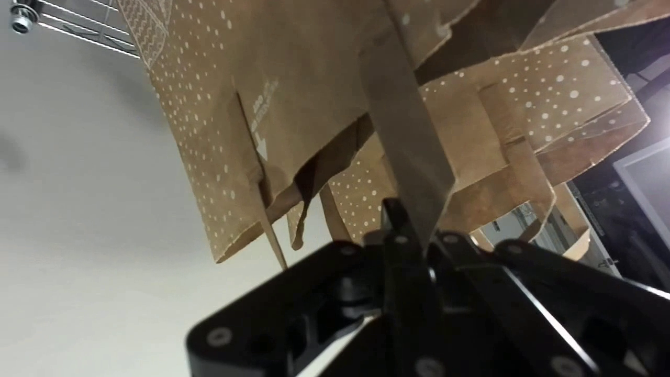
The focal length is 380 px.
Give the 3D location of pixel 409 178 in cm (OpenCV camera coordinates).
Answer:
(2.4, -0.4, 12.6)

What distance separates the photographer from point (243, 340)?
3.36 inches

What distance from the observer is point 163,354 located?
54.1 cm

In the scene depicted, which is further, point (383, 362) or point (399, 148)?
point (399, 148)

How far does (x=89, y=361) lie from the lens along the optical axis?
476mm

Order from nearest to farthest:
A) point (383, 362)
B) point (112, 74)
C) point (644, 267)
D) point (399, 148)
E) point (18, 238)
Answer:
1. point (383, 362)
2. point (399, 148)
3. point (18, 238)
4. point (112, 74)
5. point (644, 267)

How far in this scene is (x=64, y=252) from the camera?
20.04 inches

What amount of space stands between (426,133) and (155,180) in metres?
0.63

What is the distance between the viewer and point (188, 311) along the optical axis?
1.960ft

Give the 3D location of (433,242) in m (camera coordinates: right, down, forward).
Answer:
(0.033, 0.018, 0.132)

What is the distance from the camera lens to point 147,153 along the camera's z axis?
26.33 inches

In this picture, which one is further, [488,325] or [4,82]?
[4,82]

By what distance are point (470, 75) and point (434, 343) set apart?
32.3 centimetres

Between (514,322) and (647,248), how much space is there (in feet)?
11.44

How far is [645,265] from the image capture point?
2776mm

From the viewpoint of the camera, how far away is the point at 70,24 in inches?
20.93

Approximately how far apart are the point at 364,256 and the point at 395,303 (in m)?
0.04

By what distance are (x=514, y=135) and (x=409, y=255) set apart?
0.24 m

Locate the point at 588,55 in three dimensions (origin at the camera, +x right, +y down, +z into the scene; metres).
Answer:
(0.188, -0.101, 0.288)

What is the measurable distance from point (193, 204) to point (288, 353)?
25.62 inches

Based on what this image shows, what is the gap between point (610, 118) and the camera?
291mm

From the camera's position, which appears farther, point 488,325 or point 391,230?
point 391,230

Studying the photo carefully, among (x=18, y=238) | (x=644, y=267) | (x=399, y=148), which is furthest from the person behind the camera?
(x=644, y=267)
